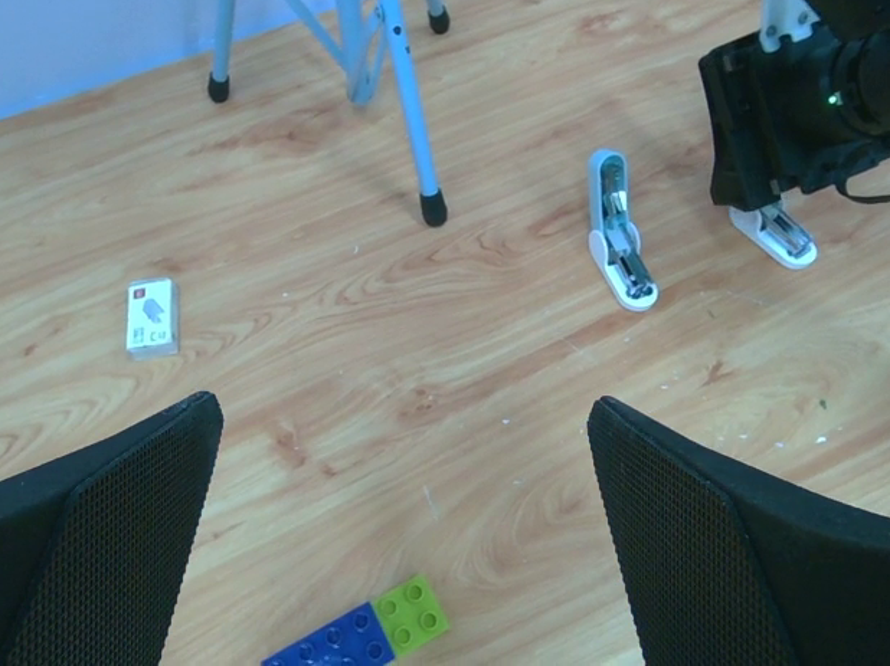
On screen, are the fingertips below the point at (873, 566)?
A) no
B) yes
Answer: A
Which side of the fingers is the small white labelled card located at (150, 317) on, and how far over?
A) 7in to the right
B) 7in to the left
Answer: B
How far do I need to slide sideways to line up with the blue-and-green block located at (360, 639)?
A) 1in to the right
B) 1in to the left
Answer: B
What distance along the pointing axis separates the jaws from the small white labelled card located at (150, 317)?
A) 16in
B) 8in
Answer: B
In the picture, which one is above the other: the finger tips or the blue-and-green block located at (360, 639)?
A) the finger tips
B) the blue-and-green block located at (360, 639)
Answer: A
